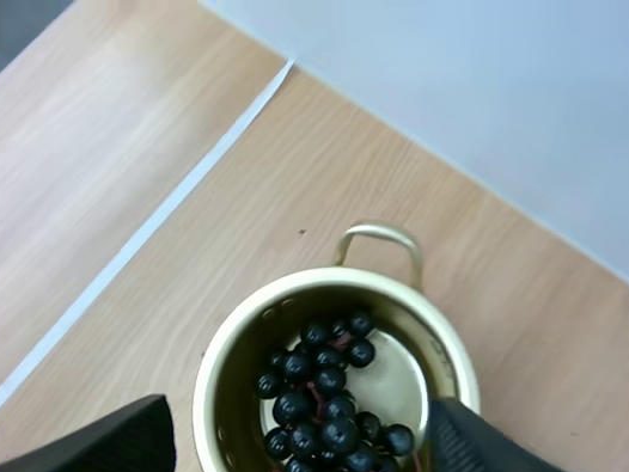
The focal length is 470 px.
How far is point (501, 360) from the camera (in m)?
0.336
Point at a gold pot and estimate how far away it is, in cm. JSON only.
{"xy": [420, 363], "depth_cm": 32.9}
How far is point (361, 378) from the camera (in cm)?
33.7
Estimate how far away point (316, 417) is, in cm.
28.5
